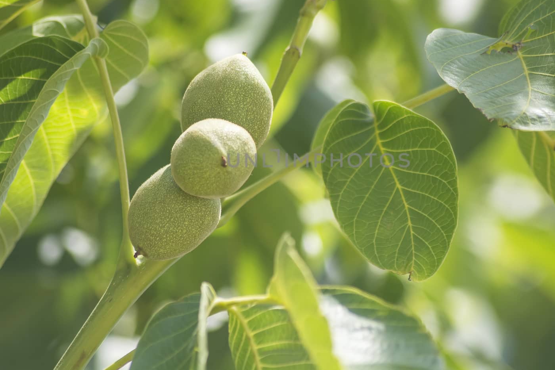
(1) At what distance from the camera does the broad green leaf near [537, 58] appear?
Solution: Its depth is about 391 millimetres.
(2) What's the distance to the cluster of green walnut near [202, 159] from the camera position?
Solution: Somewhere near 359 millimetres.
(3) Give me the depth of point [369, 225].
Solution: It's about 408 millimetres away.
(4) Please estimate how far the leaf midrib near [401, 197] lies from the broad green leaf near [537, 58].
Solution: About 82 millimetres.
(5) How much deeper does point [88, 105] sit in the image than the unripe green walnut near [169, 217]?
Solution: Point [88, 105] sits 89 millimetres further back.
